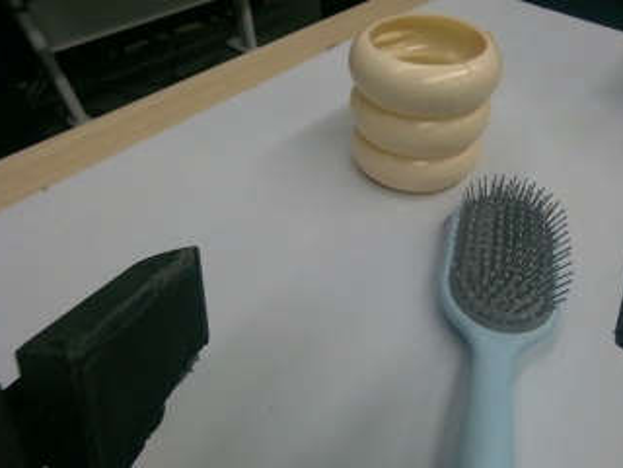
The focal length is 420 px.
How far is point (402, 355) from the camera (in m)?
0.24
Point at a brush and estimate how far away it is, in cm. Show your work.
Location: (507, 264)
Endpoints: (450, 319), (553, 328)
Span in pixels = √((553 - 450)² + (328 - 319)²) = 103 px
Actual span ≈ 5.7 cm
Distance from the camera = focal length × actual span / span in pixels = 420 × 5.7 / 103 = 23.2 cm
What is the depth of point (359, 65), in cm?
27.0
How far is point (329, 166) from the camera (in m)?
0.34
